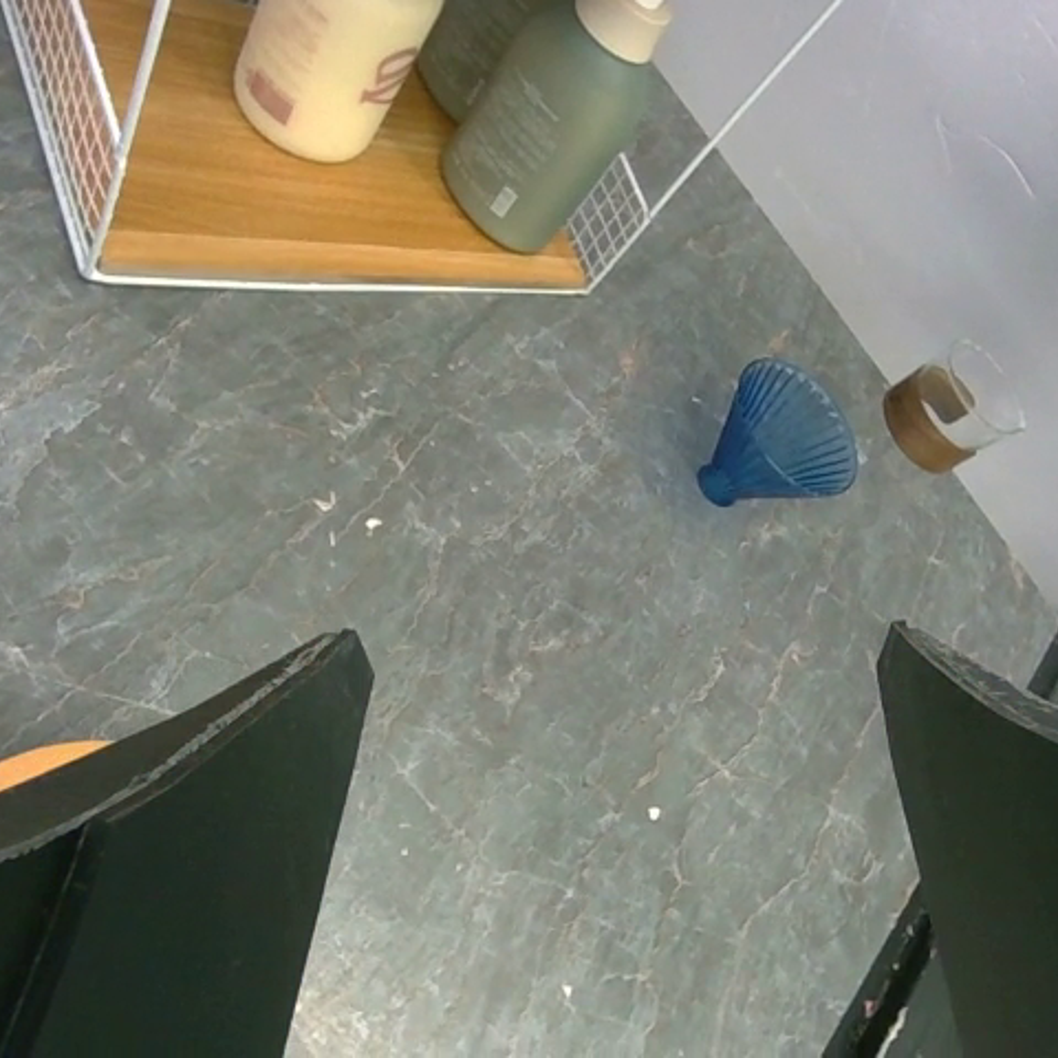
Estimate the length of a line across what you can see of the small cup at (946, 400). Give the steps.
True span ≈ 6.6 cm
Opposite edges: (927, 365), (974, 450)
Apparent span = √((974 − 927)² + (450 − 365)²) = 97 px
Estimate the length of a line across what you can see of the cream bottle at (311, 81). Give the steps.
True span ≈ 8.9 cm
Opposite edges: (234, 81), (404, 81)
Apparent span = 404 − 234 = 170 px
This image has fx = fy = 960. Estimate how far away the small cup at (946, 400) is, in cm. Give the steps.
Depth = focal length × true span ÷ apparent span = 960 × 6.6 ÷ 97 = 65.3 cm
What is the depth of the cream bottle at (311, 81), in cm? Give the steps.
Depth = focal length × true span ÷ apparent span = 960 × 8.9 ÷ 170 = 50.3 cm
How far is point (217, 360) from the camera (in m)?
0.456
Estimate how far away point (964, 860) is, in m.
0.112
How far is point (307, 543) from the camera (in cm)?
44.2
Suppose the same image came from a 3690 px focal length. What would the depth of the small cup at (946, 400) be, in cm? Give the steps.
Depth = focal length × true span ÷ apparent span = 3690 × 6.6 ÷ 97 = 251.1 cm
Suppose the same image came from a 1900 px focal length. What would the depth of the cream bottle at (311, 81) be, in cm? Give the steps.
Depth = focal length × true span ÷ apparent span = 1900 × 8.9 ÷ 170 = 99.5 cm
